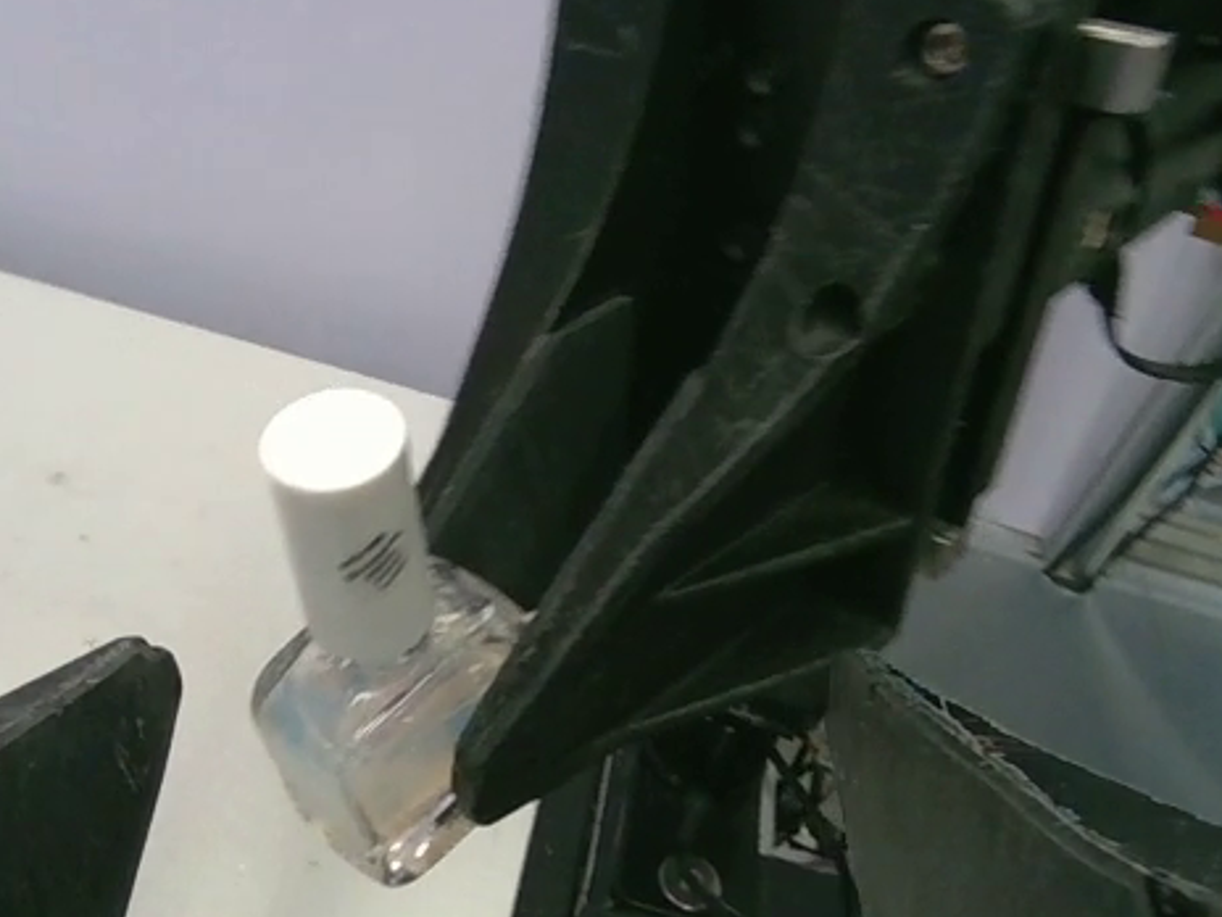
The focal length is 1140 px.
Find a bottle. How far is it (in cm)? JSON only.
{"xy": [372, 683], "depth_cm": 13.8}
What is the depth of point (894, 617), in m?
0.181
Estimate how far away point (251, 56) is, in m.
0.724
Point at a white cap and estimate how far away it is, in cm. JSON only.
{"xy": [333, 441], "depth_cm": 12.0}
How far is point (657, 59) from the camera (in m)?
0.157
